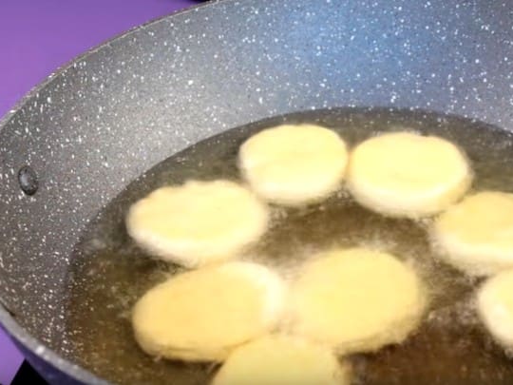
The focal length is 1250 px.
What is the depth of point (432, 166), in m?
0.567
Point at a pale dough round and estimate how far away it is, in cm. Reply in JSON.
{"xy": [209, 311], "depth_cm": 49.9}
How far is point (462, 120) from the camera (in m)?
0.607
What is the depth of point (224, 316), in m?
0.498
